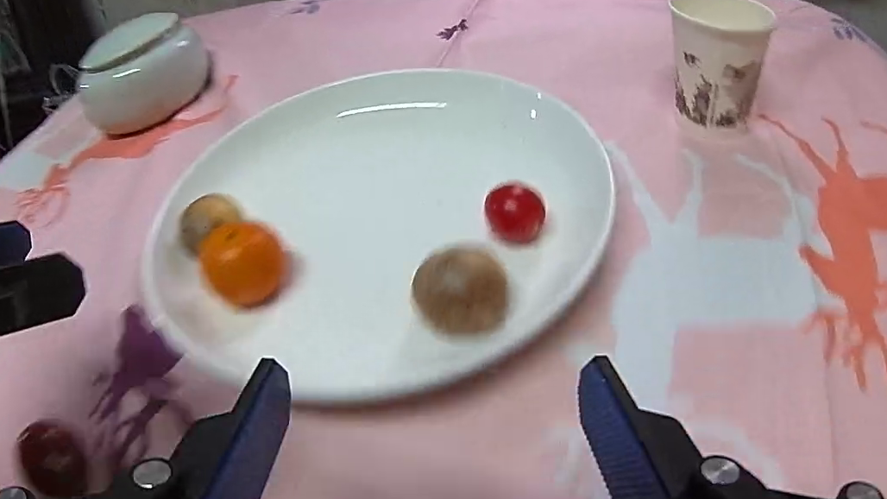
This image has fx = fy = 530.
Of the brown fruit at (x=212, y=218) and the white plate at (x=376, y=135), the one farther from the camera is the white plate.
The small red fruit at (x=514, y=212) is approximately 31 mm in width.
From the lens, the paper cup at (x=719, y=63) is about 272 mm away.
In camera coordinates, the lidded white pot at (x=143, y=83) has a depth of 413 mm.
From where the picture was taken, the small red fruit at (x=514, y=212) is about 254 mm away.
